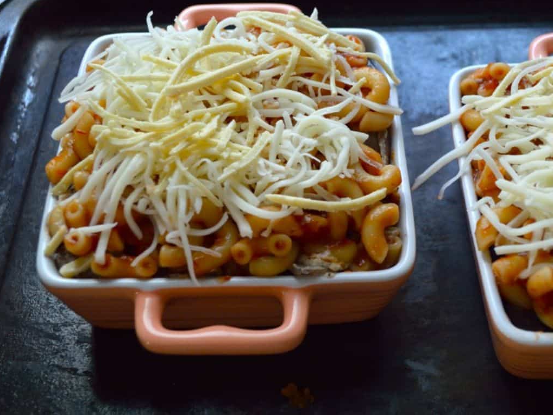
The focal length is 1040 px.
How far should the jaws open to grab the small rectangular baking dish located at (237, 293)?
0.114 meters.
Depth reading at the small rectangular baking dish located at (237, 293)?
0.338 meters.
